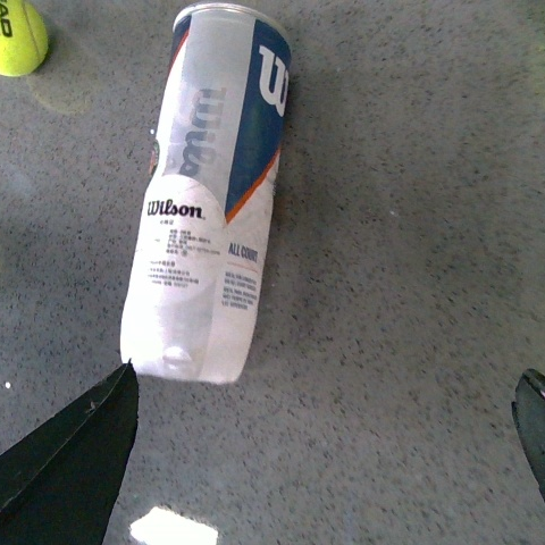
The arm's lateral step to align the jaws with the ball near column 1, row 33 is 22.0 cm left.
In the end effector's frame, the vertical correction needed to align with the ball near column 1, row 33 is 6.0 cm up.
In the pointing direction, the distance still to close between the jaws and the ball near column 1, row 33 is 31.0 cm.
